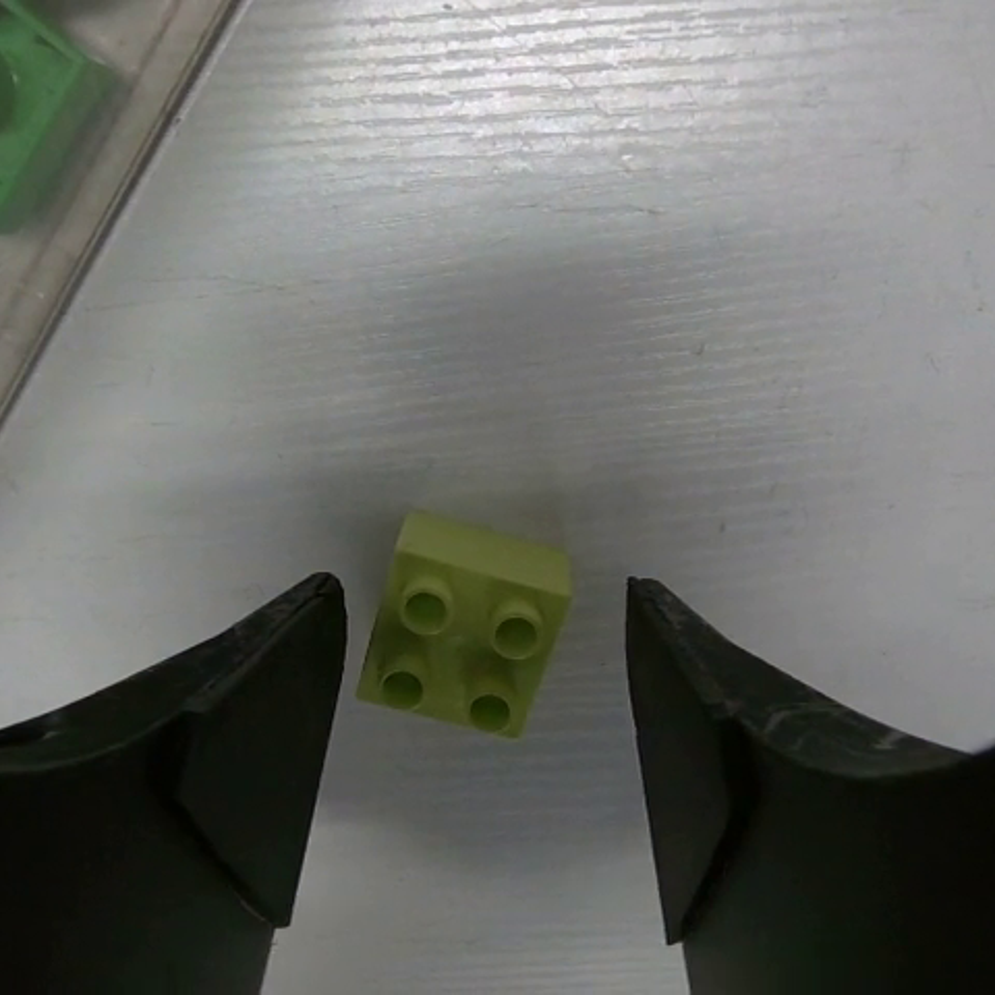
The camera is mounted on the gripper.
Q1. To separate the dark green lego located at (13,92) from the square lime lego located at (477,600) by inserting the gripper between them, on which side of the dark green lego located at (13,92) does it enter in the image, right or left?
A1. Right.

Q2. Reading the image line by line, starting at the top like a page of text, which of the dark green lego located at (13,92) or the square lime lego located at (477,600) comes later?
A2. The square lime lego.

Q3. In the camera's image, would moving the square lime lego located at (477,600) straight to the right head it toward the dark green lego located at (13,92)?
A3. No.

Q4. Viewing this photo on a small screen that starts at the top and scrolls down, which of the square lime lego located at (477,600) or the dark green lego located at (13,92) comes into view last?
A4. The square lime lego.

